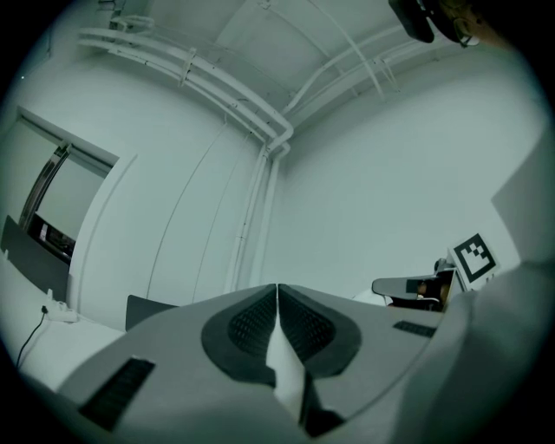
### As seen in the photo, which lies farther from the camera: the spot at <265, 257> or the spot at <219, 282>?
The spot at <265, 257>

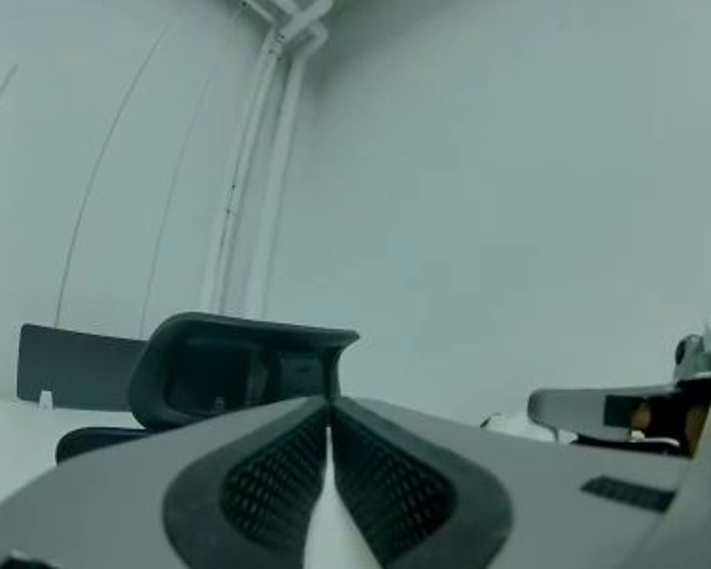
### As seen in the photo, which lies farther from the camera: the spot at <475, 19> or the spot at <99, 344>?
The spot at <475, 19>

